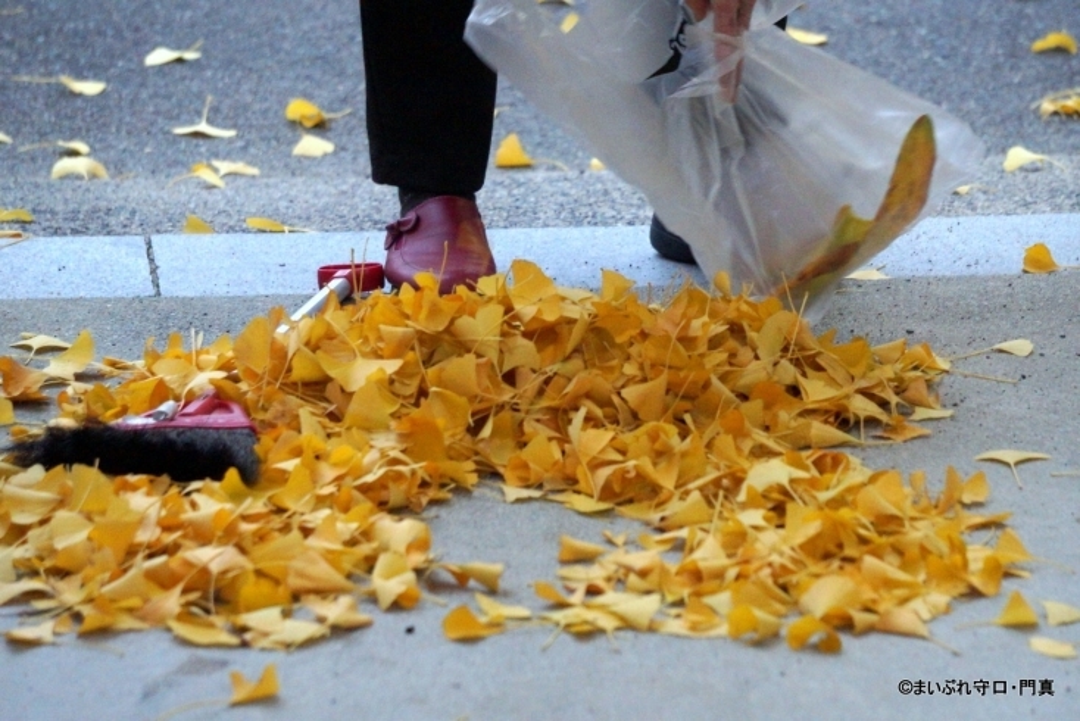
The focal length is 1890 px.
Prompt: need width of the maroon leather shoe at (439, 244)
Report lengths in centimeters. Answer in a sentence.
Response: Measured across, the maroon leather shoe at (439, 244) comes to 9.1 centimeters.

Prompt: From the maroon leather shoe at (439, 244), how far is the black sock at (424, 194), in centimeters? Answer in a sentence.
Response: The estimated distance from the black sock at (424, 194) to the maroon leather shoe at (439, 244) is 6.4 centimeters.

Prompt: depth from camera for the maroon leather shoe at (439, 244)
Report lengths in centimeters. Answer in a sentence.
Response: The maroon leather shoe at (439, 244) sits 169.6 centimeters from the camera.

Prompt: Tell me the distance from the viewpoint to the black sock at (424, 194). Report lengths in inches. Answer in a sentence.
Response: The camera is separated from the black sock at (424, 194) by 68.3 inches.

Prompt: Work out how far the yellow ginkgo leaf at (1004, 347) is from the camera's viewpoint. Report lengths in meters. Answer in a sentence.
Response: The yellow ginkgo leaf at (1004, 347) has a depth from the camera of 1.603 meters.

